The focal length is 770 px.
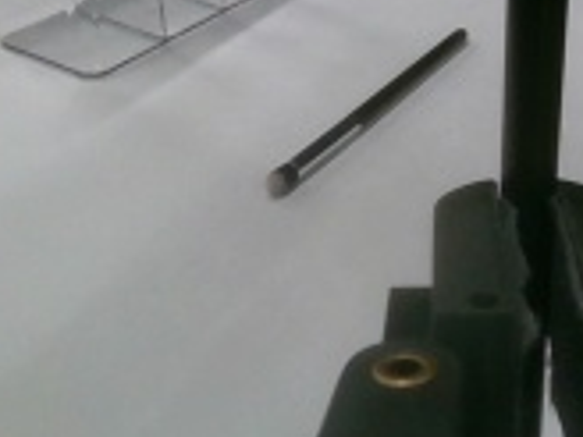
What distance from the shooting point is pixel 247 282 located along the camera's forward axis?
9.72 inches

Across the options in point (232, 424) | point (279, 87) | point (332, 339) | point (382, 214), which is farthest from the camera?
point (279, 87)

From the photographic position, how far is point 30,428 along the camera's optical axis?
210 millimetres

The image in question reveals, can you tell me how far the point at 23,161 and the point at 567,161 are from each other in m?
0.202

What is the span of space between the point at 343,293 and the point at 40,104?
15.5 centimetres

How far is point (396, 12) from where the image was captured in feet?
1.297

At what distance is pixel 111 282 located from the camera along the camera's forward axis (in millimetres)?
249

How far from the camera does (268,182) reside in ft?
0.922

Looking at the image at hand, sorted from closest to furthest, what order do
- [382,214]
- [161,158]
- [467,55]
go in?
[382,214] < [161,158] < [467,55]

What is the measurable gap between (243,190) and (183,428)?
0.099 meters

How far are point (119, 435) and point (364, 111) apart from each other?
0.526 ft

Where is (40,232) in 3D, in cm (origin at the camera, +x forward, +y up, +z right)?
(26.6, -0.4, -7.7)

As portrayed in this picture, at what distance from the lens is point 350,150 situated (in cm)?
30.2

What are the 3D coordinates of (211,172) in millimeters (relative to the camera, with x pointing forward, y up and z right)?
(291, 17, -27)

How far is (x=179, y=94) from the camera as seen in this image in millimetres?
332

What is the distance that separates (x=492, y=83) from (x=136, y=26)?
0.156 metres

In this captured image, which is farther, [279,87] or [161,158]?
[279,87]

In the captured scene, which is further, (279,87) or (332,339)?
(279,87)

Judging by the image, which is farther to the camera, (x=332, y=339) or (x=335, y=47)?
(x=335, y=47)

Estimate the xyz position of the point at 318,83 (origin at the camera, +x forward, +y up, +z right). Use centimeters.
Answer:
(34.0, 5.9, 1.2)

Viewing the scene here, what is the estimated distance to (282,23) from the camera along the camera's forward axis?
0.383 meters

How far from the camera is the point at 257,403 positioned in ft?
0.695

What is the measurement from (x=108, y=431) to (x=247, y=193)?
101mm
